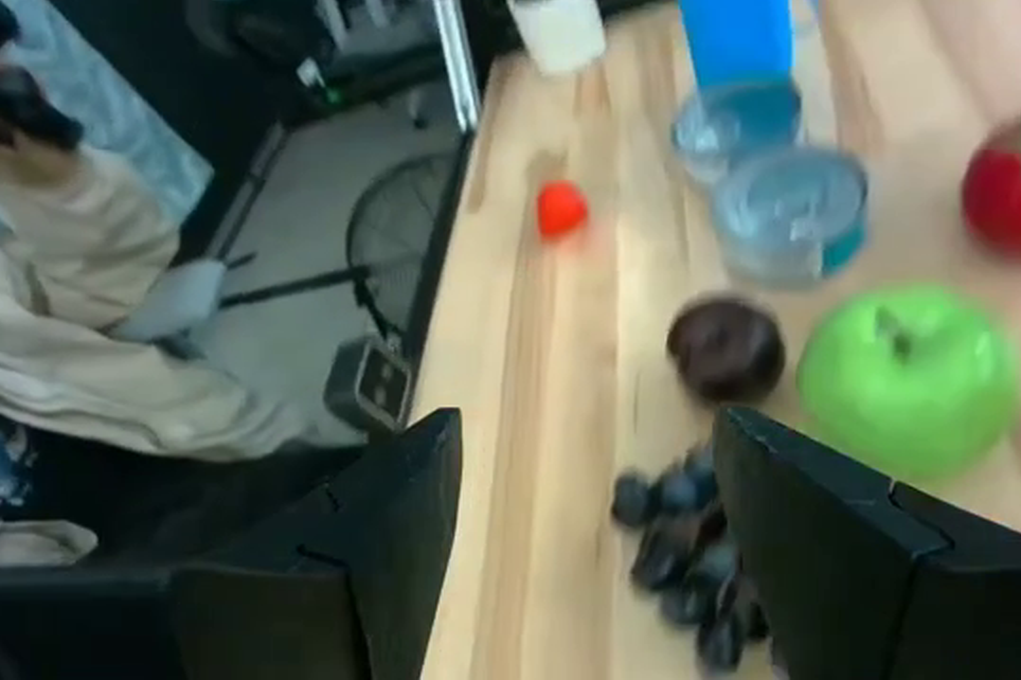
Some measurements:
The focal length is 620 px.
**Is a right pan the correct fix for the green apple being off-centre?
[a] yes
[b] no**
[a]

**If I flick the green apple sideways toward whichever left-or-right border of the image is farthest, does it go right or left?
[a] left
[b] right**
[a]

